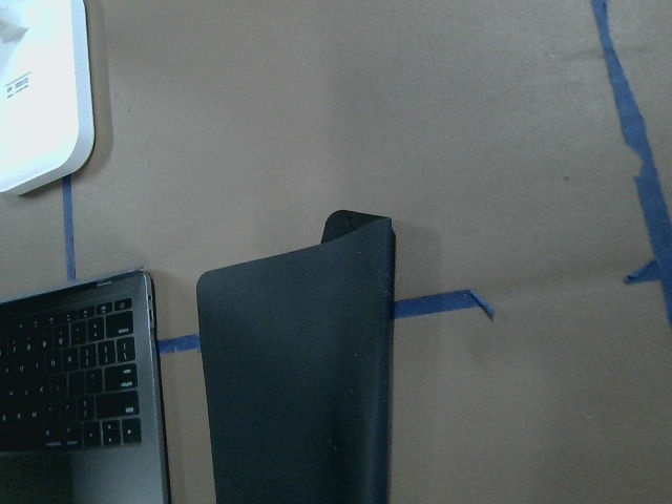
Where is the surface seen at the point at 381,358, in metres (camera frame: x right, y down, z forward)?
(0.024, 0.059, 0.264)

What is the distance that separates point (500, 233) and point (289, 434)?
16.7 cm

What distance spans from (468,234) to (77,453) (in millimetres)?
320

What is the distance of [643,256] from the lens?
22.8cm

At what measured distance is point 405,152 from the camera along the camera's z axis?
0.926 feet

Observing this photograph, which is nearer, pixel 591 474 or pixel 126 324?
pixel 591 474

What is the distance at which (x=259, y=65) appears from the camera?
33.3 centimetres

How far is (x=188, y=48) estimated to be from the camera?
14.27 inches

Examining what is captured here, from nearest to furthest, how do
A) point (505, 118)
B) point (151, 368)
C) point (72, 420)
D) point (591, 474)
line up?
1. point (591, 474)
2. point (505, 118)
3. point (151, 368)
4. point (72, 420)

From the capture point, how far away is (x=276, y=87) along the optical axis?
0.325m

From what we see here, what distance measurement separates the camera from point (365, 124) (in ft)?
0.967

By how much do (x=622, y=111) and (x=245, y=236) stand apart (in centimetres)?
22.6

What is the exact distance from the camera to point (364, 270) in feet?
0.892

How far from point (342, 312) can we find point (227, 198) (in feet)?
0.391

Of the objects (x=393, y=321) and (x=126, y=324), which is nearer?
(x=393, y=321)

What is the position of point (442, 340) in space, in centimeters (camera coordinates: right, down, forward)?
(5.7, 4.9, 26.2)

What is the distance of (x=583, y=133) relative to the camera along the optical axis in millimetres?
244

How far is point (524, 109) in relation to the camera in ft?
0.843

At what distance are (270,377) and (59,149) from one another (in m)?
0.256

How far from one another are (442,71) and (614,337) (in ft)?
0.549

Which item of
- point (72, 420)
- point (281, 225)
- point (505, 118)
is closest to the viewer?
point (505, 118)

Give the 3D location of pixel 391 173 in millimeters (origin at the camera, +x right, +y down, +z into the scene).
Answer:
(32, -45, 285)

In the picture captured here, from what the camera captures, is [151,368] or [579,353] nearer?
[579,353]
